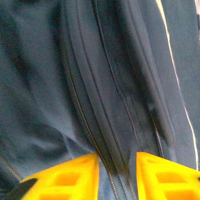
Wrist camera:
> I'd like to know which is nearer the camera: pixel column 171, row 177 or pixel column 78, row 123.
Checking pixel column 171, row 177 against pixel column 78, row 123, the one with less depth is pixel column 171, row 177.
> Tell me the distance from the viewpoint to pixel column 149, row 182. Report lengths in centimetres.
The distance between the camera and pixel column 149, row 182 comes out to 6.0 centimeters.
> is pixel column 61, row 169 closer than 3 centimeters to the camera
Return a boolean.
False
